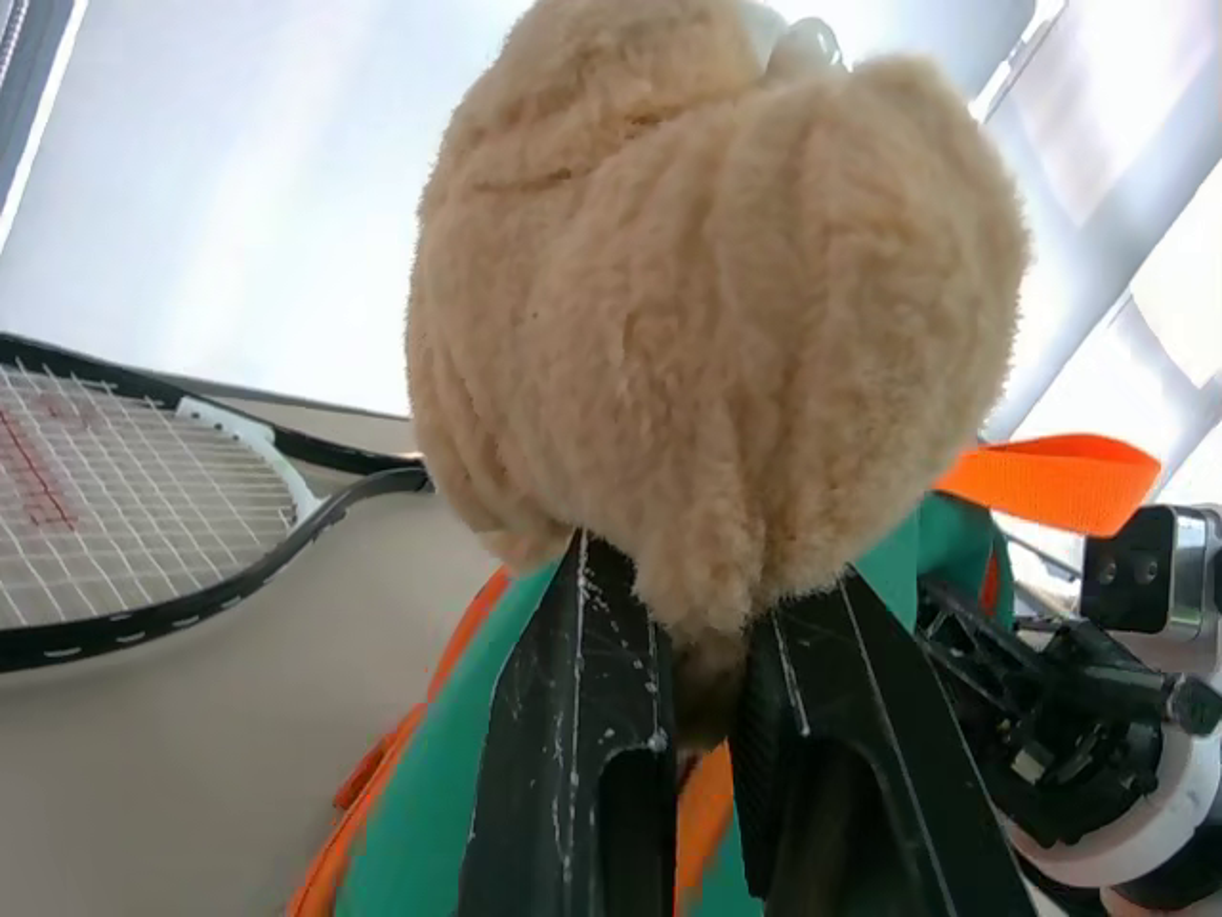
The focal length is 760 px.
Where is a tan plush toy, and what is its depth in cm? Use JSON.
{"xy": [722, 258], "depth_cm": 6.0}
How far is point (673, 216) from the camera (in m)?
0.062
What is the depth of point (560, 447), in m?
0.070
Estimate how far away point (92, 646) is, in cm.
32.5
